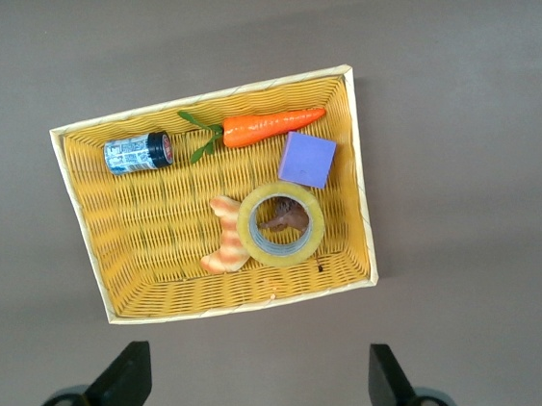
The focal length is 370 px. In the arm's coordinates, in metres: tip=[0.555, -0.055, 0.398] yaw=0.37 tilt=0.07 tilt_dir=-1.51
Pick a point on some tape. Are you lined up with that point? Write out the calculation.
Tape: at (273, 254)
Where the gripper would land: (283, 212)
Error right in the image: about -0.012 m
Error up in the image: about -0.047 m
Image right, in the arm's axes = (cos(yaw), sin(yaw)) = (cos(0.37), sin(0.37)) = (0.932, 0.362)
Image up, in the arm's axes = (-sin(yaw), cos(yaw)) = (-0.362, 0.932)
Move = error right * image right + error up * image up = -0.012 * (0.932, 0.362) + (-0.047) * (-0.362, 0.932) = (0.006, -0.048) m
Goal = tip + move = (0.555, -0.055) + (0.006, -0.048) = (0.561, -0.103) m
Length of the move = sqrt(0.006^2 + (-0.048)^2) = 0.048 m
Lined up (within 0.02 m)? 0.048 >= 0.02, so no
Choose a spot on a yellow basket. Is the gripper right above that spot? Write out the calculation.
Yellow basket: at (149, 224)
Where the gripper would land: (283, 212)
Error right in the image: about -0.202 m
Error up in the image: about -0.019 m
Image right, in the arm's axes = (cos(yaw), sin(yaw)) = (cos(0.37), sin(0.37)) = (0.932, 0.362)
Image up, in the arm's axes = (-sin(yaw), cos(yaw)) = (-0.362, 0.932)
Move = error right * image right + error up * image up = -0.202 * (0.932, 0.362) + (-0.019) * (-0.362, 0.932) = (-0.181, -0.091) m
Goal = tip + move = (0.555, -0.055) + (-0.181, -0.091) = (0.374, -0.146) m
Length of the move = sqrt((-0.181)^2 + (-0.091)^2) = 0.203 m
Lined up (within 0.02 m)? 0.203 >= 0.02, so no
